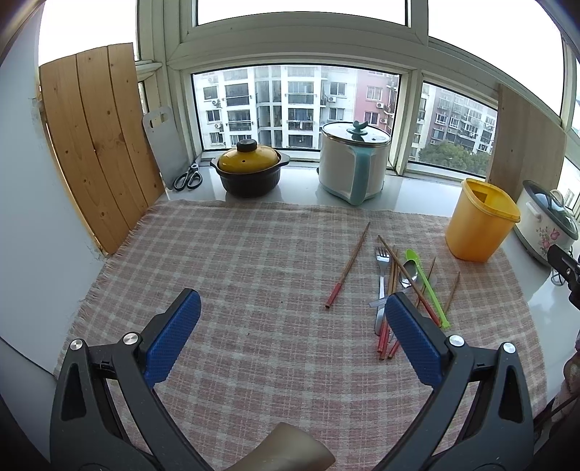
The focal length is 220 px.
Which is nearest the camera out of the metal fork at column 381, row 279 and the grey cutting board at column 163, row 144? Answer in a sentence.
Of the metal fork at column 381, row 279 and the grey cutting board at column 163, row 144, the shallower in depth is the metal fork.
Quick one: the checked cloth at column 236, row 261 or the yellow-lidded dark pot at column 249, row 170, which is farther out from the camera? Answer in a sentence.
Between the yellow-lidded dark pot at column 249, row 170 and the checked cloth at column 236, row 261, the more distant from the lens is the yellow-lidded dark pot.
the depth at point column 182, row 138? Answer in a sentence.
The picture puts point column 182, row 138 at a depth of 24.5 inches.
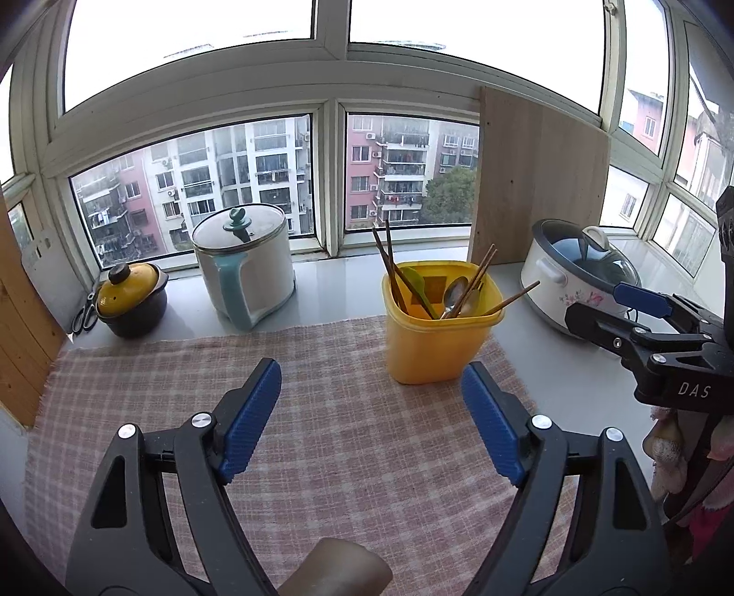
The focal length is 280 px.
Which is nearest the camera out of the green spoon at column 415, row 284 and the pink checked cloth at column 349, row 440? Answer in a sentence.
Of the green spoon at column 415, row 284 and the pink checked cloth at column 349, row 440, the shallower in depth is the pink checked cloth.
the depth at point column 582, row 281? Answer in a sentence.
The picture puts point column 582, row 281 at a depth of 14.9 inches.
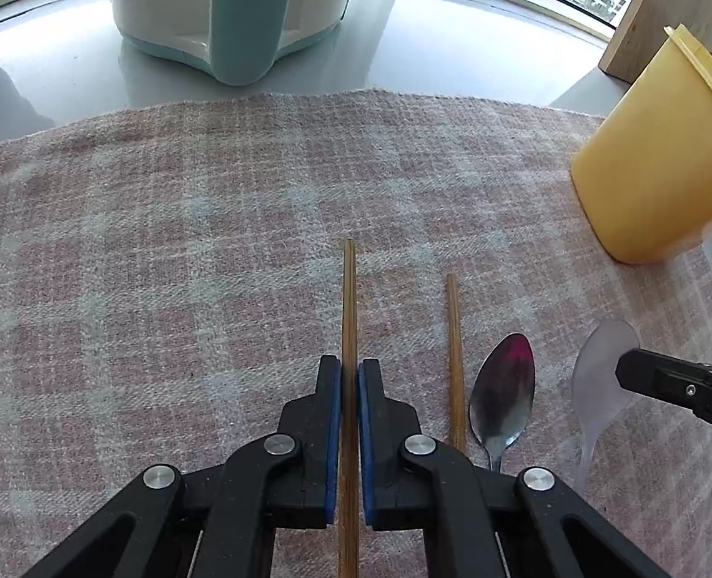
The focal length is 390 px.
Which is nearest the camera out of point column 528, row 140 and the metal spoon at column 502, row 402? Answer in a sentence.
Of point column 528, row 140 and the metal spoon at column 502, row 402, the shallower in depth is the metal spoon at column 502, row 402.
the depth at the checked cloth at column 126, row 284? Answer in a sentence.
The picture puts the checked cloth at column 126, row 284 at a depth of 5.4 inches.
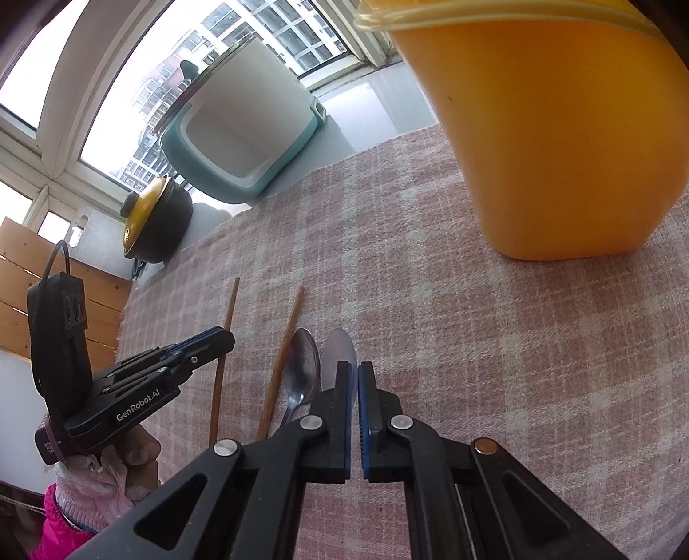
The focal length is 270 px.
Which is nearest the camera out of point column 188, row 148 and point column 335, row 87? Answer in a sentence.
Of point column 188, row 148 and point column 335, row 87, the shallower in depth is point column 188, row 148.
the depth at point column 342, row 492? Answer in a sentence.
The picture puts point column 342, row 492 at a depth of 5.1 inches.
